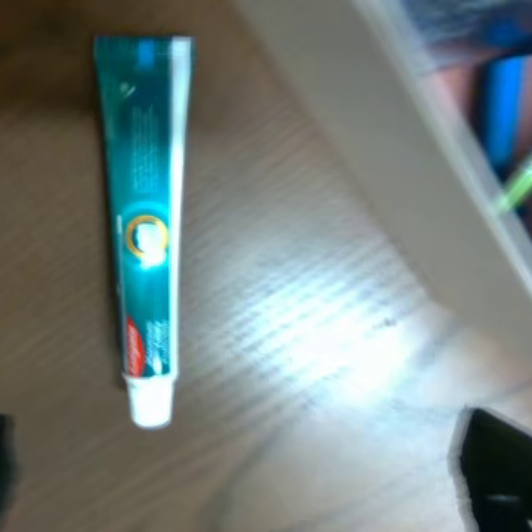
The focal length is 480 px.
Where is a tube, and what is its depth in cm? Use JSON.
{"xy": [144, 64], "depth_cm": 16.3}
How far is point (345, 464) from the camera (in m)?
0.24
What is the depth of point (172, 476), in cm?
22.5
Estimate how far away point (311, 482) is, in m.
0.24
